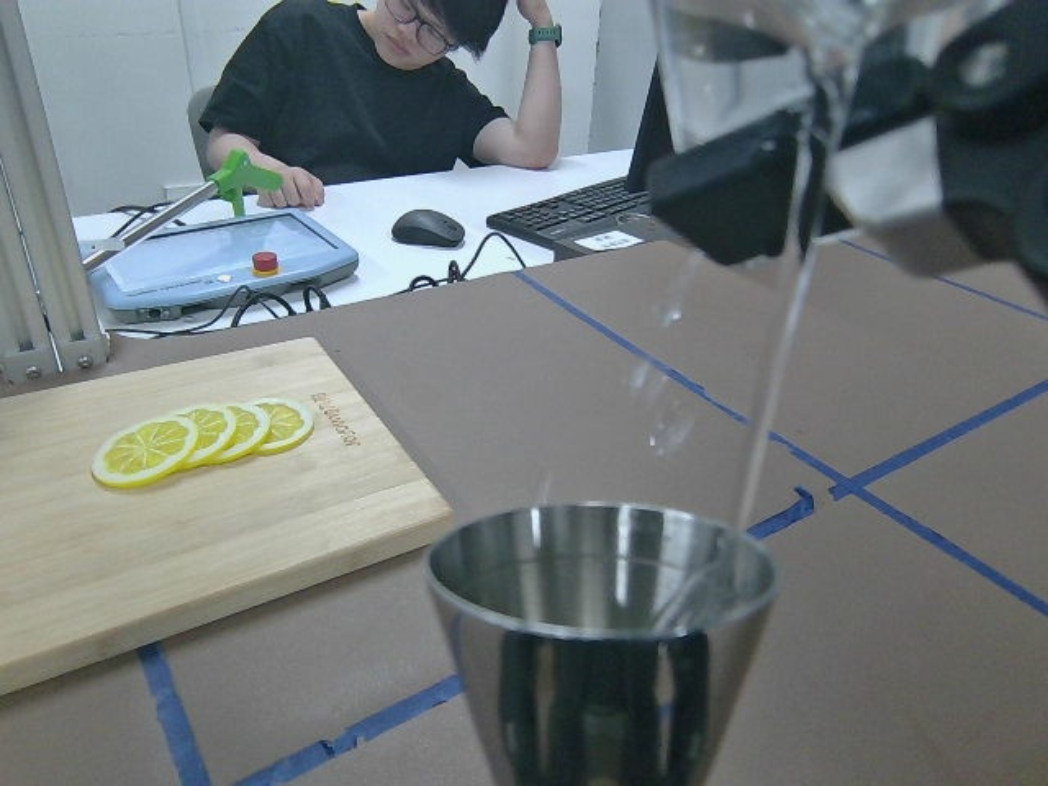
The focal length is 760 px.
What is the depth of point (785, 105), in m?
0.094
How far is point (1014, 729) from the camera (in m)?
0.334
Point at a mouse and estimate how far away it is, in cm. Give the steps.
Pixel: (420, 228)
Edges: (392, 228), (462, 228)
Apparent size = 462 - 392 = 70 px
Actual size ≈ 10.1 cm
Depth = focal length * actual size / apparent size = 760 * 10.1 / 70 = 109.7 cm
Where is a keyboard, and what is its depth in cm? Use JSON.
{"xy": [587, 212], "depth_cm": 120.8}
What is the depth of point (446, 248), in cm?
109.3
